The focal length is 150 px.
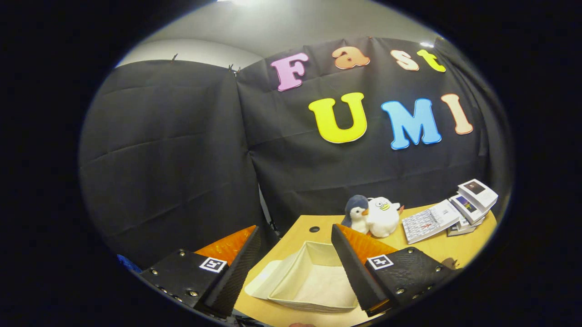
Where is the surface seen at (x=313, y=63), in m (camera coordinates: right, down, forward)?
(0.118, -0.775, 0.717)

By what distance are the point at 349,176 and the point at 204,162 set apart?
0.815 m

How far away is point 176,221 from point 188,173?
29.8cm

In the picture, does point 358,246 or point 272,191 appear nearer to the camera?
point 358,246

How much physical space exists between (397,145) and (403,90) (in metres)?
0.383

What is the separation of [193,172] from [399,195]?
114.4 cm

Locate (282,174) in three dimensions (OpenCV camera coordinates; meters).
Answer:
(-0.082, 0.040, 0.976)

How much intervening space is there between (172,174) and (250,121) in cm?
66.1

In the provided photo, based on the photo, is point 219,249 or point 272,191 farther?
point 272,191

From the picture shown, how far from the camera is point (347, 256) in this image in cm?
9.1

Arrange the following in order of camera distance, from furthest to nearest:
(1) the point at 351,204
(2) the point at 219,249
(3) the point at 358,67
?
(3) the point at 358,67 > (1) the point at 351,204 > (2) the point at 219,249

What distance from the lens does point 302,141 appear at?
2.850 ft

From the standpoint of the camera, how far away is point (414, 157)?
62.5 centimetres

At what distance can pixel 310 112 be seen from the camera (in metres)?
0.812

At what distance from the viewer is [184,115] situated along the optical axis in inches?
23.74

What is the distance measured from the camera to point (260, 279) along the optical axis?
0.414 m

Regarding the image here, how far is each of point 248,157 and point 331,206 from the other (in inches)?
26.23

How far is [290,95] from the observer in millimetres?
827

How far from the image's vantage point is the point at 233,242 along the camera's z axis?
0.102 meters

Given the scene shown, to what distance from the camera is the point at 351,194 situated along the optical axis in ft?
2.683

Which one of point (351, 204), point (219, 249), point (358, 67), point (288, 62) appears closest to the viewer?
point (219, 249)

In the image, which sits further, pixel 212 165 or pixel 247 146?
pixel 247 146

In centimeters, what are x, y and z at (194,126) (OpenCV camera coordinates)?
(-56.0, -27.3, 66.0)
